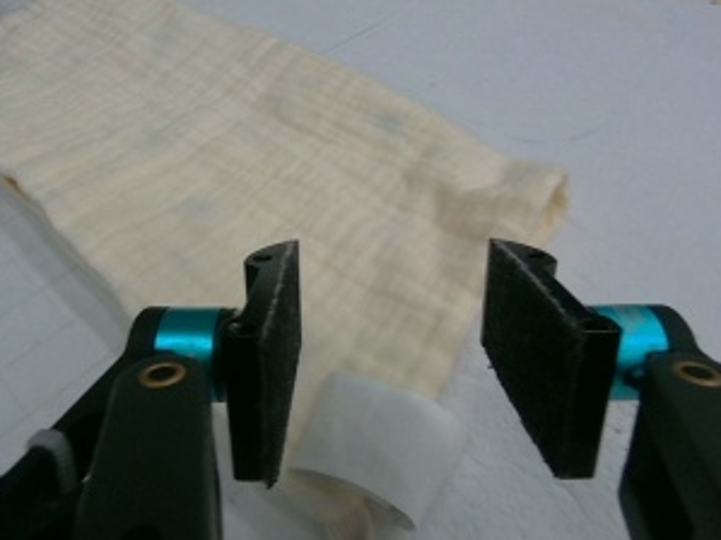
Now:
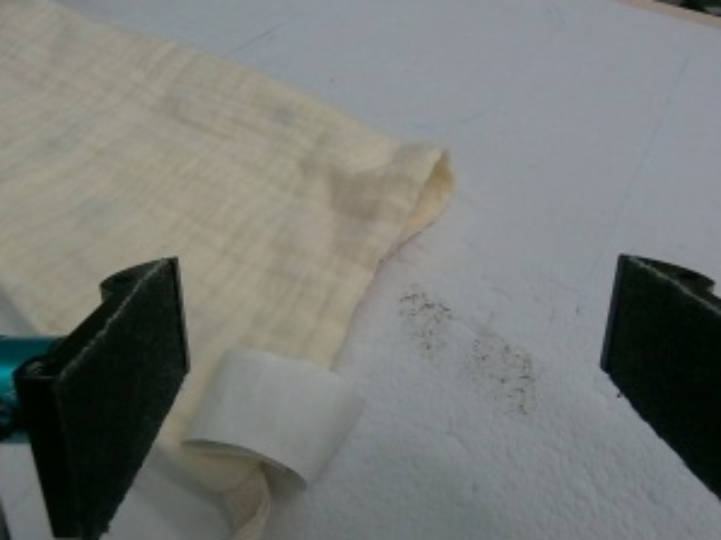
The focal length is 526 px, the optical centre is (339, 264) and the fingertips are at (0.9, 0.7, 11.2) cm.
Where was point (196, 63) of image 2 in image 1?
[299, 61]
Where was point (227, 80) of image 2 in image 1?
[331, 81]
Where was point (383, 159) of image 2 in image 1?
[493, 178]
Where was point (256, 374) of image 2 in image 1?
[365, 401]
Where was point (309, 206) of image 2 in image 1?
[414, 222]
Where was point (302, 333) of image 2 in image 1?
[408, 360]
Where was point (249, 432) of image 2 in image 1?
[358, 466]
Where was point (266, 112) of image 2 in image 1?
[371, 117]
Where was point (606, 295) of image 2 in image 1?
out of view
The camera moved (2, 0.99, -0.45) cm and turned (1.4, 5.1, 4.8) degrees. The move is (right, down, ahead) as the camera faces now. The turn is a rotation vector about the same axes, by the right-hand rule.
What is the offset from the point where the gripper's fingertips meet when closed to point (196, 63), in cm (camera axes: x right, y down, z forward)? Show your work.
Match in image 1: (299, 61)
Lens distortion: small
With the camera's turn undone = (299, 61) rotated by (-1.4, -5.1, -4.8) degrees = (236, 79)
Shift in x = 236 - 196 = 40 px
Pixels from centre = 236 - 339 = -103 px
Depth = (focal length · move right - pixels from centre · move ahead) / shift = (526 · 2 - (-103) · (-0.45)) / 40 = (1052 - 46.35) / 40 = 1005.65 / 40 = 25.1 cm
Right of the camera = (x - centre x) · depth / focal length = (196 - 339) · 25.1 / 526 = -6.8 cm
Down from the camera = (y - centre y) · depth / focal length = (63 - 264) · 25.1 / 526 = -9.6 cm
From the fingertips = (right, down, depth) - fingertips = (-6.8, -9.6, 25.1) - (0.9, 0.7, 11.2) = (-7.7, -10.3, 13.9) cm
Would closing now pinch that exact spot? no
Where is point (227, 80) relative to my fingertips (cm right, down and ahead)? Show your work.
Match in image 1: (331, 81)
Lens distortion: small
With the camera's turn undone = (331, 81) rotated by (-1.4, -5.1, -4.8) degrees = (270, 97)
Shift in x = 270 - 227 = 43 px
Pixels from centre = 270 - 339 = -69 px
Depth = (focal length · move right - pixels from centre · move ahead) / shift = (526 · 2 - (-69) · (-0.45)) / 43 = (1052 - 31.05) / 43 = 1020.95 / 43 = 23.7 cm
Right of the camera = (x - centre x) · depth / focal length = (227 - 339) · 23.7 / 526 = -5.0 cm
Down from the camera = (y - centre y) · depth / focal length = (80 - 264) · 23.7 / 526 = -8.3 cm
From the fingertips = (right, down, depth) - fingertips = (-5.0, -8.3, 23.7) - (0.9, 0.7, 11.2) = (-5.9, -9.0, 12.5) cm
Would closing now pinch that exact spot? no
